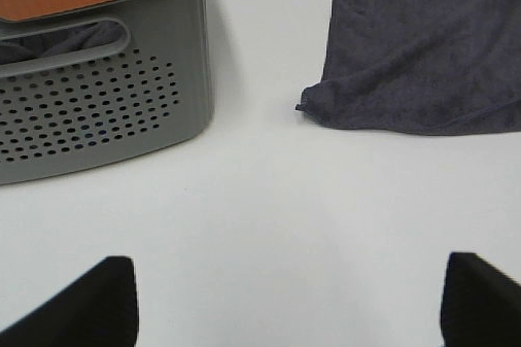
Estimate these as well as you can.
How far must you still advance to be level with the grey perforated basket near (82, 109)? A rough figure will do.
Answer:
11 inches ahead.
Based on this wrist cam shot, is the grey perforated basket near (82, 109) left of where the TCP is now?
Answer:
Yep
